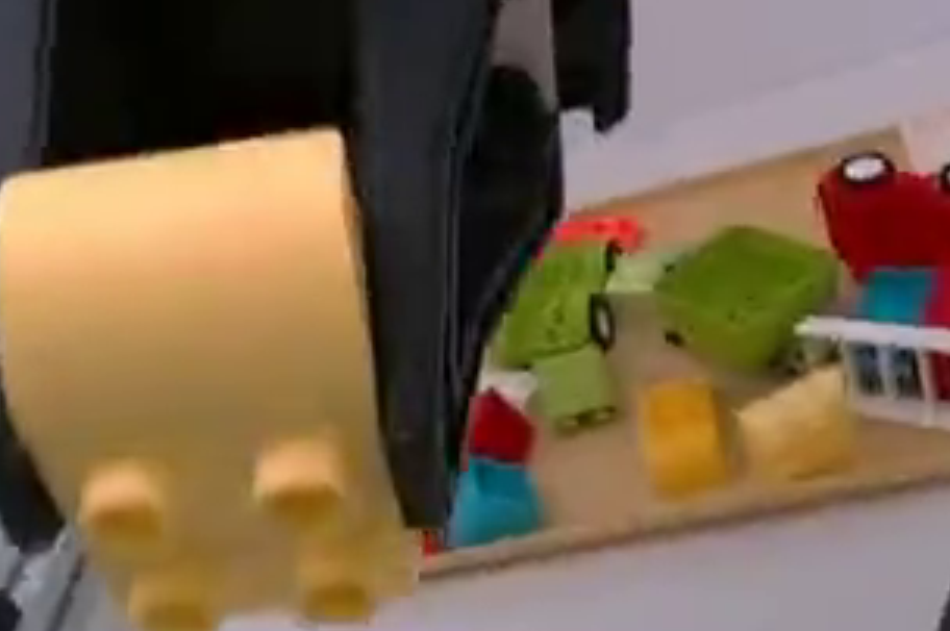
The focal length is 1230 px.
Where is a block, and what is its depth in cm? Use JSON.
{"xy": [204, 351], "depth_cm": 10.5}
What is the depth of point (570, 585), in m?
0.507
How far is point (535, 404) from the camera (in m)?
0.606
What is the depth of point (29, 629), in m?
0.566
